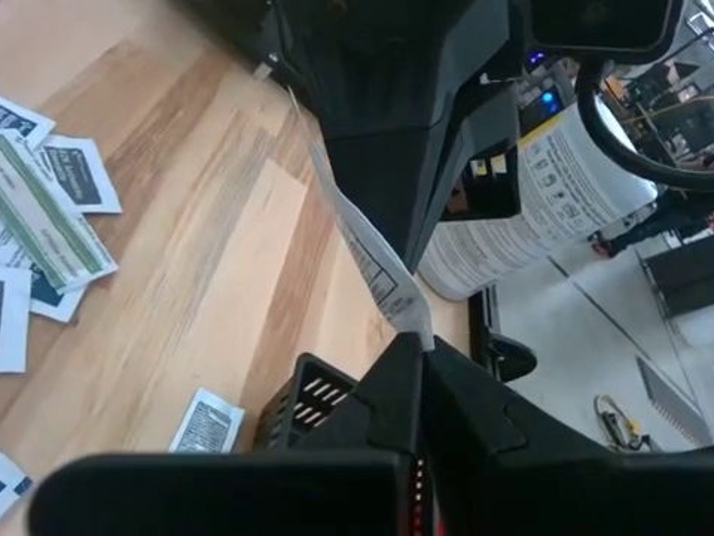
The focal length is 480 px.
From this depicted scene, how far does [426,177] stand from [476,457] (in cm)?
7.3

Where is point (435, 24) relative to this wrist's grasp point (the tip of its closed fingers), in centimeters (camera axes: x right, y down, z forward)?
(0.6, -8.0, 1.2)

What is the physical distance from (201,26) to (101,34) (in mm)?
109

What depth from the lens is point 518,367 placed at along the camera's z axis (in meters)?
0.502

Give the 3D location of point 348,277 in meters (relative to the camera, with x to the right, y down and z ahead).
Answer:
(-0.006, 0.008, 0.407)

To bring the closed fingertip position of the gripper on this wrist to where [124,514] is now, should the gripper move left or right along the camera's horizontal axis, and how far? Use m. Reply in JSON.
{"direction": "left", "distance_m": 0.031}

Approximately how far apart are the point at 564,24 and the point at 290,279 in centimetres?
25.0

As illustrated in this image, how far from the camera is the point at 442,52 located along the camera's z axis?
0.120 metres

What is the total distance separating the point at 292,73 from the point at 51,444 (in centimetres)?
36.8

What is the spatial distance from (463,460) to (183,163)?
317mm

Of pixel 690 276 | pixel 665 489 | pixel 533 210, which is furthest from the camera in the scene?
pixel 690 276

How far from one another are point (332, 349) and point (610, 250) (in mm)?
4970

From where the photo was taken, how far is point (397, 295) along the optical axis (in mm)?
107

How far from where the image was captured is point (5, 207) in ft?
0.783

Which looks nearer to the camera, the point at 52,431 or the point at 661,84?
the point at 52,431

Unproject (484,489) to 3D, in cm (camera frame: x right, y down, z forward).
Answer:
(1.7, 2.9, 6.2)

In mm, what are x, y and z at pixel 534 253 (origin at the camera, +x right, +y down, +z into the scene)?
(163, -13, 438)

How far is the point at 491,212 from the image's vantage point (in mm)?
216

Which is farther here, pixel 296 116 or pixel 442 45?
pixel 296 116

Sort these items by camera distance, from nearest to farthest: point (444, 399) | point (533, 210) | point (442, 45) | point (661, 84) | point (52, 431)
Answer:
point (444, 399)
point (442, 45)
point (52, 431)
point (533, 210)
point (661, 84)

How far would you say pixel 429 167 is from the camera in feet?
0.392

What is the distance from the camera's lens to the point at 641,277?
5102 millimetres

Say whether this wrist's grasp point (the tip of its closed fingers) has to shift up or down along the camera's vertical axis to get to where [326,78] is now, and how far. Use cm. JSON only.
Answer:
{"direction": "up", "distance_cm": 7.0}

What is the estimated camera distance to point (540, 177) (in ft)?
1.318

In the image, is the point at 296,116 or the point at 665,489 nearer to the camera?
the point at 665,489

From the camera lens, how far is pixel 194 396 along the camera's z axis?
265mm

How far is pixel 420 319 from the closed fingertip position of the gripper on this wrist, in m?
0.009
